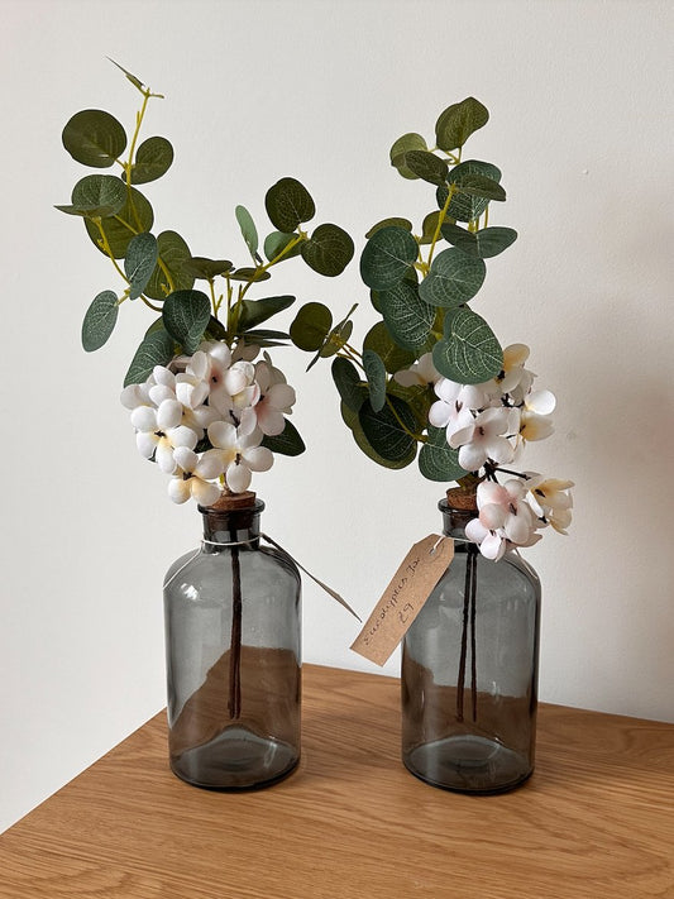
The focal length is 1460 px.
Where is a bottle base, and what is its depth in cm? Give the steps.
Pixel: (468, 765)
Edges: (402, 759), (531, 770)
Apparent size = √((531 − 402)² + (770 − 759)²) = 129 px
Physical size ≈ 7.0 cm
Depth = focal length × physical size / apparent size = 1460 × 7.0 / 129 = 79.2 cm
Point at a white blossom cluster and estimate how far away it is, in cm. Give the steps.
Pixel: (498, 445)
Edges: (430, 354), (531, 544)
Apparent size = √((531 − 430)² + (544 − 354)²) = 215 px
Physical size ≈ 10.8 cm
Depth = focal length × physical size / apparent size = 1460 × 10.8 / 215 = 73.3 cm
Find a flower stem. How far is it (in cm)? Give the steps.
Pixel: (235, 635)
Edges: (235, 529), (235, 718)
Apparent size = 718 − 529 = 189 px
Physical size ≈ 10.3 cm
Depth = focal length × physical size / apparent size = 1460 × 10.3 / 189 = 79.6 cm
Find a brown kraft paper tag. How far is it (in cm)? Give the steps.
Pixel: (404, 598)
Edges: (366, 658), (443, 538)
Apparent size = √((443 − 366)² + (658 − 538)²) = 143 px
Physical size ≈ 7.6 cm
Depth = focal length × physical size / apparent size = 1460 × 7.6 / 143 = 77.6 cm
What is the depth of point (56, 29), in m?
0.96
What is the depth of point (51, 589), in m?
1.04
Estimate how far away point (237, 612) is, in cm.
78.2
